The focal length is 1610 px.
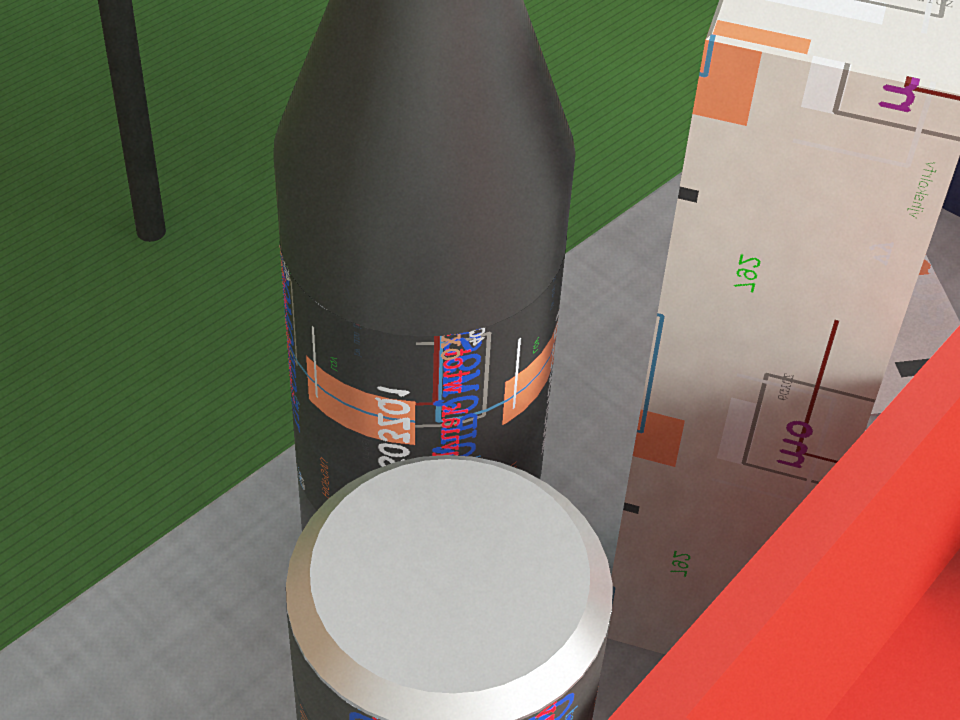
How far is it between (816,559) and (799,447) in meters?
0.057

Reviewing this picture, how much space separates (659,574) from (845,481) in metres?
0.096

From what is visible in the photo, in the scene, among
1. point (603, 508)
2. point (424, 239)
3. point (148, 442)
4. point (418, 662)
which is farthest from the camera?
point (148, 442)

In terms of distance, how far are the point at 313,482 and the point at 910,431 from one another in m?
0.141

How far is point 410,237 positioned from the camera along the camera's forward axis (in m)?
0.299

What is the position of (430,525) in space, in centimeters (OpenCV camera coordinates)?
(-0.8, 2.7, 26.5)

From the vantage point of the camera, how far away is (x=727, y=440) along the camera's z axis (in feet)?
1.113

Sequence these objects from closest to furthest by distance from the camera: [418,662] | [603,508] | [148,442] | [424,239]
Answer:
[418,662]
[424,239]
[603,508]
[148,442]

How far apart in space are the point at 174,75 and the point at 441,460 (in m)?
1.509

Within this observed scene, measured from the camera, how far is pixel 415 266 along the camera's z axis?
30.3cm

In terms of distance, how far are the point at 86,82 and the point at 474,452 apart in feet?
4.746

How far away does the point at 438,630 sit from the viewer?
0.251m

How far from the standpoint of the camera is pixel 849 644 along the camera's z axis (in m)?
0.359

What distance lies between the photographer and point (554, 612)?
254mm

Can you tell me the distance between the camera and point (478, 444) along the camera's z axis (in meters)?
0.348

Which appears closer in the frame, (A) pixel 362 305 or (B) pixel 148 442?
(A) pixel 362 305

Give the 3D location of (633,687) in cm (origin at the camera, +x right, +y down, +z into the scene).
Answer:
(3.8, 8.1, 39.9)

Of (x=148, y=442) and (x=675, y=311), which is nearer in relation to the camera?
(x=675, y=311)

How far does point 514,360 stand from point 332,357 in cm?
3.8

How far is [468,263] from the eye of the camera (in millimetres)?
305

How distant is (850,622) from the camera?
1.127 ft

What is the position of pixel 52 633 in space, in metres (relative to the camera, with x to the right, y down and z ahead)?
(-0.107, 0.068, 0.402)

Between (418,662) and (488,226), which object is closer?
(418,662)
